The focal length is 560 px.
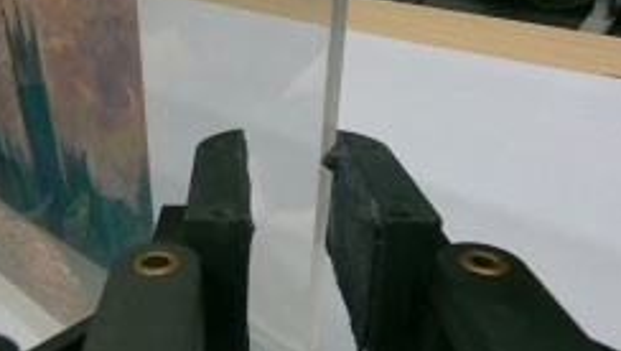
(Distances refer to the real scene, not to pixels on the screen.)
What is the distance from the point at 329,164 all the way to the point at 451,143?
309mm

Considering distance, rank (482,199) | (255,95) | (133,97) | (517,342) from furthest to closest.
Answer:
(482,199) > (133,97) > (255,95) > (517,342)

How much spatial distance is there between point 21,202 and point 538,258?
25.6cm

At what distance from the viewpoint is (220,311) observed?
7.7 cm

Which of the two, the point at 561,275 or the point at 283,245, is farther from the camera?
the point at 561,275

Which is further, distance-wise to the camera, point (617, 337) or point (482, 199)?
point (482, 199)

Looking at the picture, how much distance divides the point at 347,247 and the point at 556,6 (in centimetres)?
196.9

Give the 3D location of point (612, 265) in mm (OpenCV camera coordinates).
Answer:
(151, 45, 306)

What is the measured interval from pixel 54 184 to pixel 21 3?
5.7 centimetres

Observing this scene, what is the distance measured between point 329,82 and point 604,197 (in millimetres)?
307

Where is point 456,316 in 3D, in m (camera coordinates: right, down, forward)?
(0.016, 0.016, 0.067)

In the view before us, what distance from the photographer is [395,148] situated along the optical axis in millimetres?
385

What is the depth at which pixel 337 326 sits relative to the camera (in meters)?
0.288

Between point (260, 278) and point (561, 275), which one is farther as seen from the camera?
point (561, 275)

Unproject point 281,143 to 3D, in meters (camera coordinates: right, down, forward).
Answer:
(-0.005, -0.005, 0.087)

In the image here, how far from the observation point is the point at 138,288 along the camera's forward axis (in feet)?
0.206

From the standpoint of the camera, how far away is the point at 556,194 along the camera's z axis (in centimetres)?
34.4

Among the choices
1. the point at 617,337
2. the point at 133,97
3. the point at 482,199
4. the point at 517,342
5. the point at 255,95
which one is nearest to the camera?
the point at 517,342

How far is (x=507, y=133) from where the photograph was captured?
38.7 centimetres

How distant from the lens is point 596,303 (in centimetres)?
29.0

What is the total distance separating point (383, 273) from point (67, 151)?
0.373 feet

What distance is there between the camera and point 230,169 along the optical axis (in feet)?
0.285

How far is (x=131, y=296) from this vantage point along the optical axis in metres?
0.062
